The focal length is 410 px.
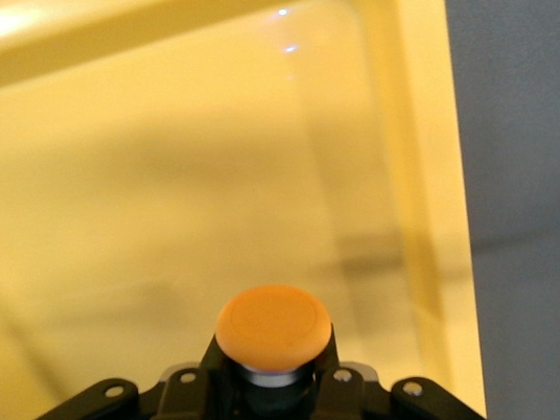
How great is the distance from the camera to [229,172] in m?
0.181

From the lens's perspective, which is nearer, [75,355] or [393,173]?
[393,173]

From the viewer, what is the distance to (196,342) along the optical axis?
222 millimetres

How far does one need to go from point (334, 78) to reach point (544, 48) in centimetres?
8.4

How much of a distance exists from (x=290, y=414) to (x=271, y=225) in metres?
0.086

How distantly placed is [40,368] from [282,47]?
0.218 metres

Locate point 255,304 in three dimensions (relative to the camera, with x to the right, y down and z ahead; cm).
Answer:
(-0.9, 3.3, 14.2)

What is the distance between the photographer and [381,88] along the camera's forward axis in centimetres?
16.1

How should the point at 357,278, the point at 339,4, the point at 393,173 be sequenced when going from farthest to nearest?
the point at 357,278, the point at 393,173, the point at 339,4

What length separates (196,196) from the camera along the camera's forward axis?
0.187 m

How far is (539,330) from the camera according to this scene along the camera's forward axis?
0.212 metres

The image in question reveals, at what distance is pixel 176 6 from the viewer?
138 millimetres

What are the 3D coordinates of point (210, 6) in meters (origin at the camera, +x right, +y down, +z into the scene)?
(-0.025, -0.072, 0.143)

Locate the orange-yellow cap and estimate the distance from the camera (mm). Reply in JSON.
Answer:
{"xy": [272, 325], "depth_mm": 134}

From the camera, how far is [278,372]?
12.1 centimetres

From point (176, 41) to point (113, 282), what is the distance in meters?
0.122

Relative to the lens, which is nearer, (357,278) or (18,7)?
(18,7)

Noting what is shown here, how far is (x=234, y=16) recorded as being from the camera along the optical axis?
0.154 m
